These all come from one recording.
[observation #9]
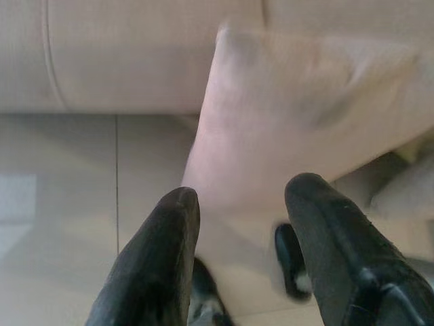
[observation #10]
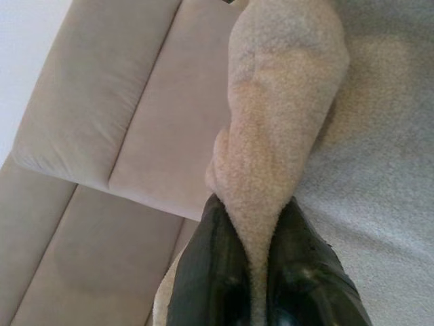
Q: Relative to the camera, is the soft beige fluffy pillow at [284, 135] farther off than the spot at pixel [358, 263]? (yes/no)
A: No
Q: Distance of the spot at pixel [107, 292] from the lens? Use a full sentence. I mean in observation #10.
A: The distance between the lens and the spot at pixel [107, 292] is 87.9 centimetres.
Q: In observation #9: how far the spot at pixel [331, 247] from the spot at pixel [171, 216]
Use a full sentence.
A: Taking depth into account, the spot at pixel [331, 247] and the spot at pixel [171, 216] are 4.0 centimetres apart.
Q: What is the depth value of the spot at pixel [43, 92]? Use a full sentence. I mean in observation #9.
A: Relative to the camera, the spot at pixel [43, 92] sits at a depth of 34.4 centimetres.
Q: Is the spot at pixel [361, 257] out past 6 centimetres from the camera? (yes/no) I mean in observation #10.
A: Yes
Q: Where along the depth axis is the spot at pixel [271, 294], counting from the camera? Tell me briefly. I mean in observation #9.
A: The depth of the spot at pixel [271, 294] is 68.2 centimetres.
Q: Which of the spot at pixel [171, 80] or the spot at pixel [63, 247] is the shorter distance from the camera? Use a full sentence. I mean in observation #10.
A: Comparing the spot at pixel [171, 80] with the spot at pixel [63, 247], the nearer to the camera is the spot at pixel [171, 80].
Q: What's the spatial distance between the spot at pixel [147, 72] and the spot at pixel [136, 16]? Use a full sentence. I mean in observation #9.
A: The direct distance between the spot at pixel [147, 72] and the spot at pixel [136, 16] works out to 5.7 centimetres.
